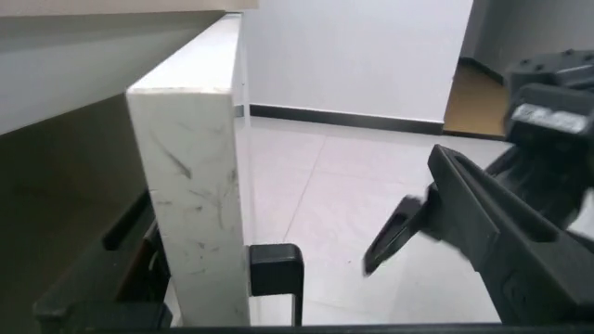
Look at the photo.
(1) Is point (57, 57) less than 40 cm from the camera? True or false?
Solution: true
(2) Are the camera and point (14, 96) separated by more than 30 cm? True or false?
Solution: false
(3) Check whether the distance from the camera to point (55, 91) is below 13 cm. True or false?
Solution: false
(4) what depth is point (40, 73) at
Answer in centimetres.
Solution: approx. 18.6 cm
